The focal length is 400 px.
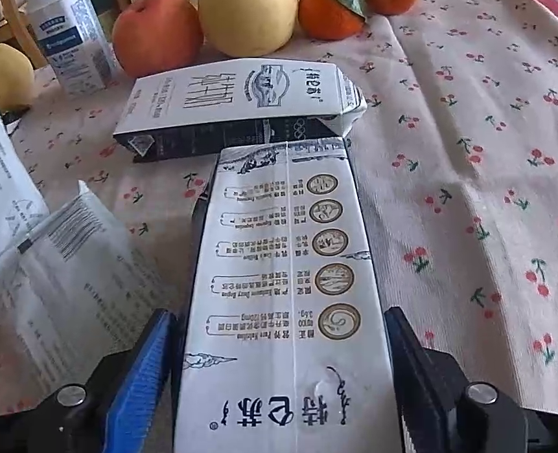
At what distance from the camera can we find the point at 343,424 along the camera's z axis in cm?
8.6

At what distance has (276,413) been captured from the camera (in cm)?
8.9

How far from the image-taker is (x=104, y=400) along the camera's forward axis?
72 mm

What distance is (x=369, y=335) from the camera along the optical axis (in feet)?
0.324

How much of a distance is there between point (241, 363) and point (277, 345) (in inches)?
0.41

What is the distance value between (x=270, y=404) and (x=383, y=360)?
3.0 cm

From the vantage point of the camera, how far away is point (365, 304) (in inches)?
4.12

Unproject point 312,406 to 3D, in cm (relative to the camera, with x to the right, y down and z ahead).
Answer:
(0.8, 4.3, 8.9)

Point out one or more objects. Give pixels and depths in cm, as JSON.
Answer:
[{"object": "pear", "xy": [247, 8], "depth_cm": 25.7}, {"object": "white milk carton", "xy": [286, 305], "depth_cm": 10.7}, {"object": "white bottle", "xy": [66, 27], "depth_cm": 27.3}]

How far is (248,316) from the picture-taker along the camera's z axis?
107 millimetres

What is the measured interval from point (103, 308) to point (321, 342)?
3.92 inches

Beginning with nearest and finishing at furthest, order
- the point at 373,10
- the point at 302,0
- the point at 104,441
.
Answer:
1. the point at 104,441
2. the point at 302,0
3. the point at 373,10

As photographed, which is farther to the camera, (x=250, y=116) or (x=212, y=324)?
(x=250, y=116)

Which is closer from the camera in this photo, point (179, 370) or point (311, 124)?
point (179, 370)

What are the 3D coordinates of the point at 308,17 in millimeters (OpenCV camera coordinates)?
(22, -162, 280)

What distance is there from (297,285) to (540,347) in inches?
3.87

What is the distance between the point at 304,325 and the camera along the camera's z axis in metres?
0.103

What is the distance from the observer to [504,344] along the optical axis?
0.418ft
